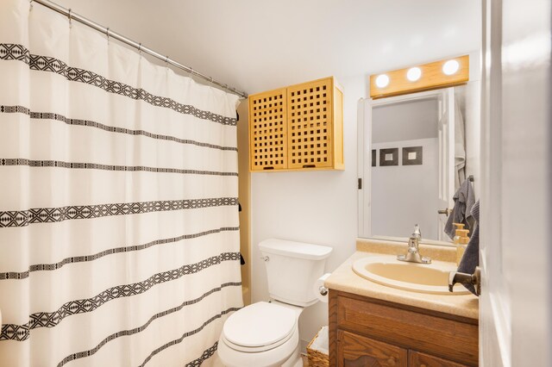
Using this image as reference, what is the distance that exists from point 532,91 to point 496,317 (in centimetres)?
36

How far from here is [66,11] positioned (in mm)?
1114

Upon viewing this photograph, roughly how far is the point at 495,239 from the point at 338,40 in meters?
1.37

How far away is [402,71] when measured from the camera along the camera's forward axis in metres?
1.64

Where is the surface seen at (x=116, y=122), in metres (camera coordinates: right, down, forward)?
(-0.81, -0.31, 1.31)

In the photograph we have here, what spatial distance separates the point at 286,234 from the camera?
2078 millimetres

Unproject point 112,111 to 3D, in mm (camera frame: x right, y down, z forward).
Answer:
(-825, -363, 1299)

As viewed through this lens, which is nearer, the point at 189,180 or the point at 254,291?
the point at 189,180

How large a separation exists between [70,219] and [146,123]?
60cm

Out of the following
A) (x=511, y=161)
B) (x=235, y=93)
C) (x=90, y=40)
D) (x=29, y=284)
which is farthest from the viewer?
(x=235, y=93)

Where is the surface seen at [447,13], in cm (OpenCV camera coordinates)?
(80, -80, 120)

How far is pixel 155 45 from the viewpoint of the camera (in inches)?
64.6

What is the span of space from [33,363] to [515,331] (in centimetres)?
153

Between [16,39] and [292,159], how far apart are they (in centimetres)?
141

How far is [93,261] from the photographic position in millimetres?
1192

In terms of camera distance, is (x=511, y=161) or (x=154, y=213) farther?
(x=154, y=213)

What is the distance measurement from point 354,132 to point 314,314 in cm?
139

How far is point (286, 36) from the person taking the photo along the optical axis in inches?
56.7

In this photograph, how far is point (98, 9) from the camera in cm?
133

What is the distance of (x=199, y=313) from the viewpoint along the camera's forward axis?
1721mm

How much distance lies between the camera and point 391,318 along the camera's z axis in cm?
111

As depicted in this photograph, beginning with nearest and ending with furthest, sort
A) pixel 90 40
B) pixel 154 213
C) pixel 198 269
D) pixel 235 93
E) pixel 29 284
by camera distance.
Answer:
1. pixel 29 284
2. pixel 90 40
3. pixel 154 213
4. pixel 198 269
5. pixel 235 93

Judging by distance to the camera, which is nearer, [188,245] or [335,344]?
[335,344]
